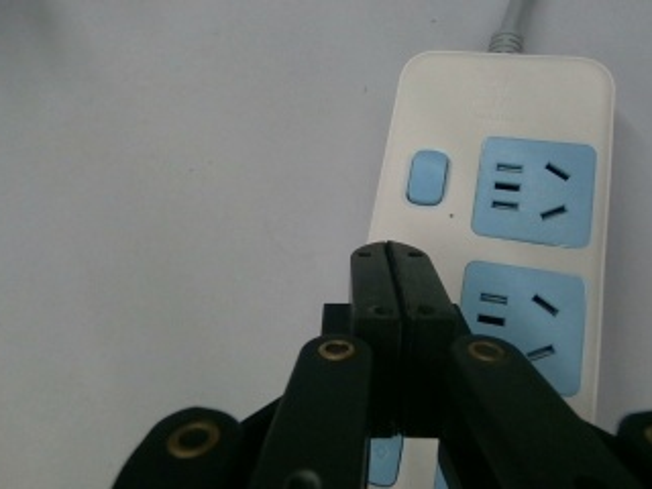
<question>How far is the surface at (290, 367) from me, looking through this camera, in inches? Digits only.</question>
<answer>6.5</answer>
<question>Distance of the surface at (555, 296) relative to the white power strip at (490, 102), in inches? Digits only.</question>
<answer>2.6</answer>
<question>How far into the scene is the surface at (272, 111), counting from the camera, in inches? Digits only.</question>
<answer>7.8</answer>
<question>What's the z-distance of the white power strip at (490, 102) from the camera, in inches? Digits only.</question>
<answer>5.7</answer>
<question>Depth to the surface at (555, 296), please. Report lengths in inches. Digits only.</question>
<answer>4.9</answer>
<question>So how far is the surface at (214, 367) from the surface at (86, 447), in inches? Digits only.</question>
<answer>2.4</answer>
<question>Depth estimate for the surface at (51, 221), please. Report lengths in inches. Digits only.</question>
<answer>8.3</answer>
